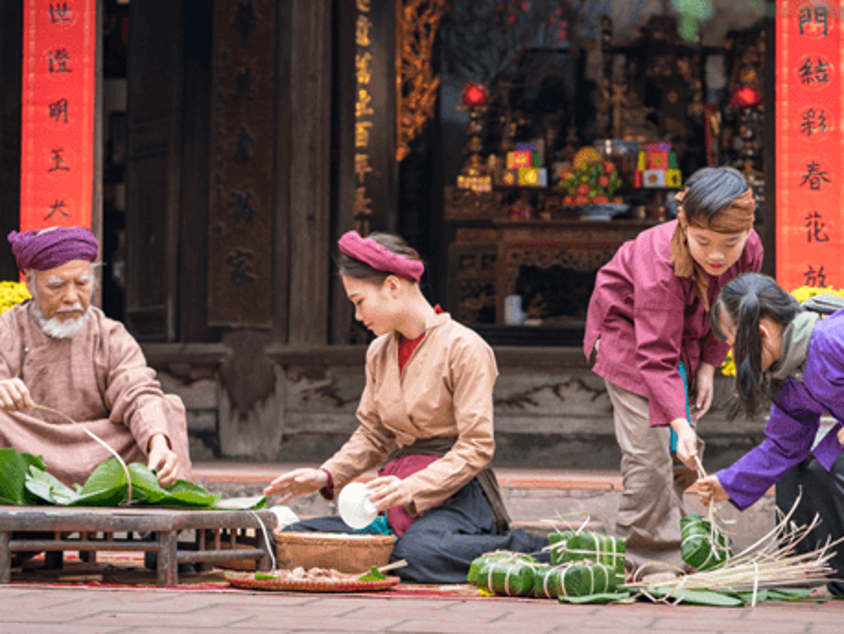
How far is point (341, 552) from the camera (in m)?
8.031
